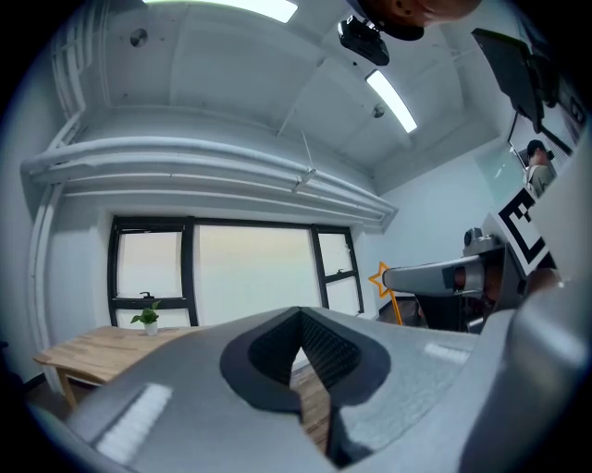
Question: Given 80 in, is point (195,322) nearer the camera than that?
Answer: Yes.

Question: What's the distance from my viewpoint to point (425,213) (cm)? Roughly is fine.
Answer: 205 cm.

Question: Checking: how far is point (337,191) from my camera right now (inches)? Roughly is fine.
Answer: I'd estimate 66 in.

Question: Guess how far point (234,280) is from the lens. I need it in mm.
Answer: That's 1402 mm.

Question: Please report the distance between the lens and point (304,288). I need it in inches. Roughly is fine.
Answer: About 71 in.

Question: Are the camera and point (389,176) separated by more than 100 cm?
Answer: Yes.

